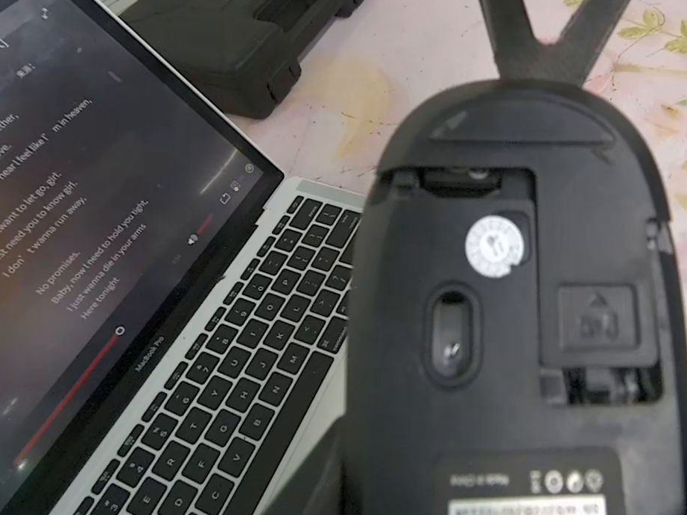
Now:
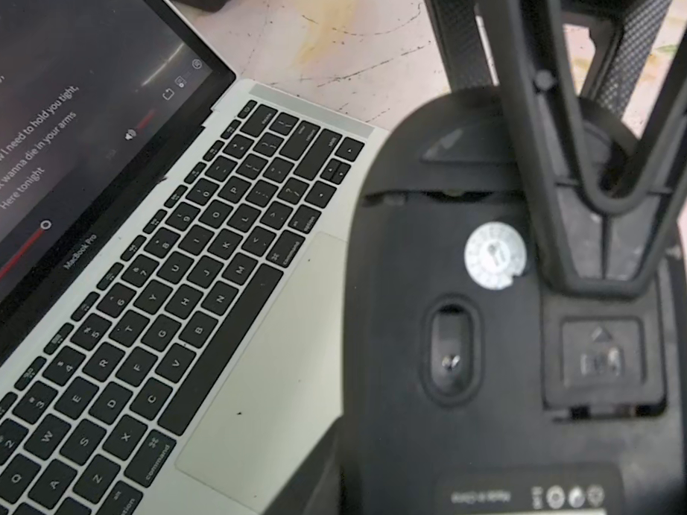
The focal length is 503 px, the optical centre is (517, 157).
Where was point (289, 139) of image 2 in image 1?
[334, 229]
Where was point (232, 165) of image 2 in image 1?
[283, 259]
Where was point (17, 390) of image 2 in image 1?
[94, 494]
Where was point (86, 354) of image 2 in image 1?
[155, 454]
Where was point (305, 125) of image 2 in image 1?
[347, 214]
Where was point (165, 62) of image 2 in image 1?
[221, 169]
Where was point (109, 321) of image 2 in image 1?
[176, 419]
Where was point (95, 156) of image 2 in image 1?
[162, 263]
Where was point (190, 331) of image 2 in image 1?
[249, 424]
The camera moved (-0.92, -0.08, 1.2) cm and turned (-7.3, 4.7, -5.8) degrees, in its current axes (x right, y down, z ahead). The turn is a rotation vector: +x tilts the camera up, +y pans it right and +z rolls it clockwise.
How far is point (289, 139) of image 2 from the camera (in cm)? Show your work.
In image 1: (334, 229)
Lens distortion: small
Corrected for the turn = (334, 229) rotated by (7.3, -4.7, 5.8) degrees = (284, 144)
Shift in x = 284 - 289 = -5 px, too small to triangulate
Estimated depth ~ 36.9 cm
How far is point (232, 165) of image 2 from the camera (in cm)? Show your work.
In image 1: (283, 259)
Lens distortion: small, but non-square pixels can throw off triangulation
Estimated depth ~ 35.5 cm
